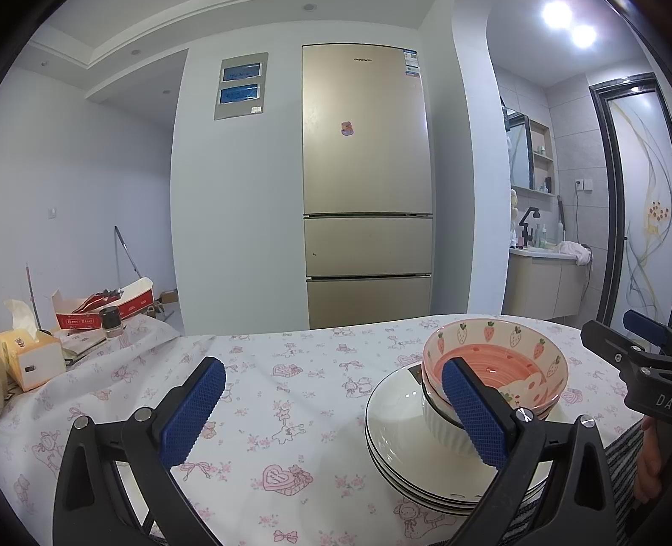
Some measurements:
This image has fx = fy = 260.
From where the picture was taken, the spot at pixel (320, 480) is about 7 in away.
Seen from the camera, the spot at pixel (341, 478) lies at a depth of 7 in.
The z-distance from the camera to the spot at pixel (533, 422) is 2 in.
Measured from the camera, the farther of the spot at pixel (470, 155) and the spot at pixel (184, 280) is the spot at pixel (184, 280).
From where the picture was taken, the spot at pixel (424, 303) is about 43 in away.
